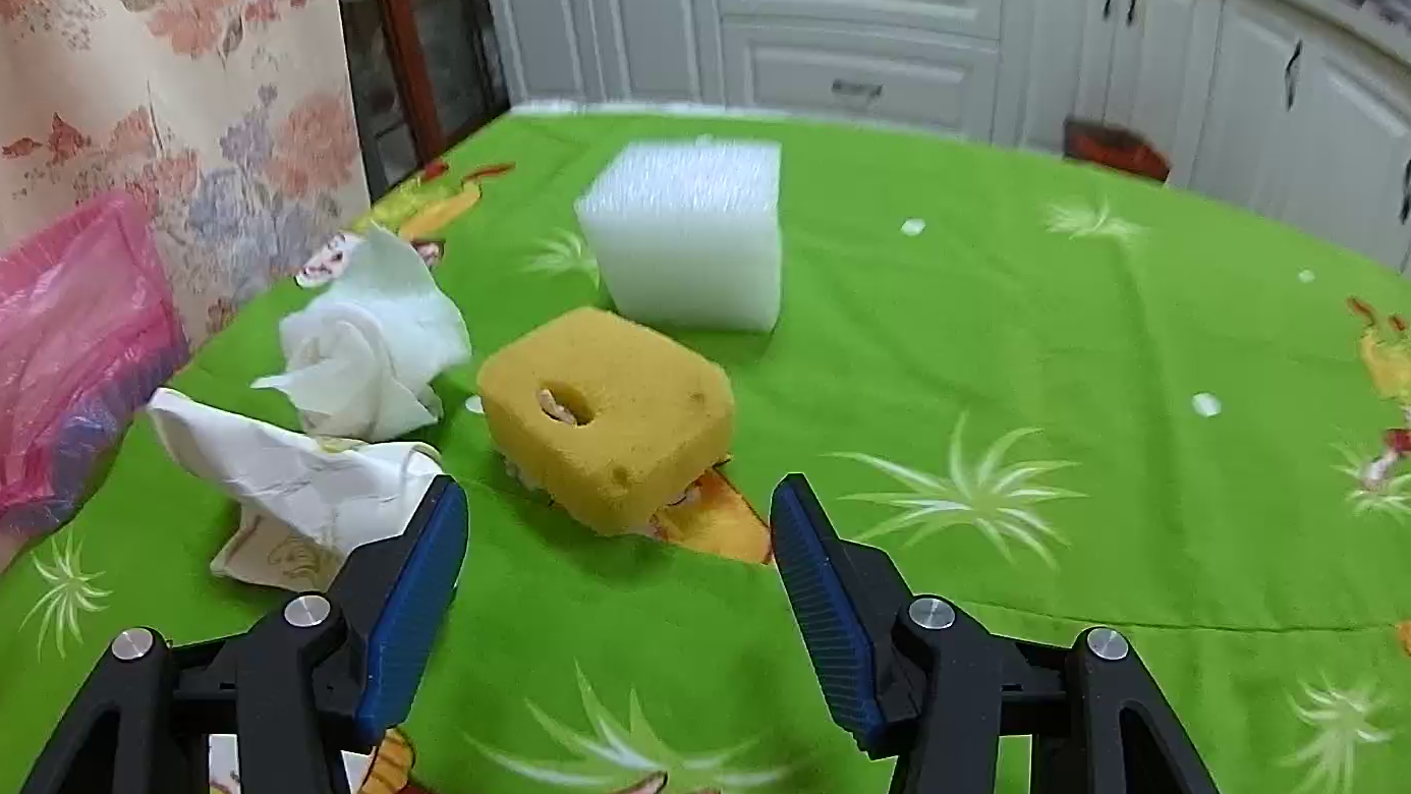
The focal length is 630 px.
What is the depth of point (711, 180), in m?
0.22
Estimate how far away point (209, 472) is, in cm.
15.0
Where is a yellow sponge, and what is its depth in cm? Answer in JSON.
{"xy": [609, 422], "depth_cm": 16.1}
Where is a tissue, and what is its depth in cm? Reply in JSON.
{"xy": [370, 351], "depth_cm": 17.3}
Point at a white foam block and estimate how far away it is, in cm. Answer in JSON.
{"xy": [690, 244], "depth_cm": 21.0}
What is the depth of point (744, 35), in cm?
149.1
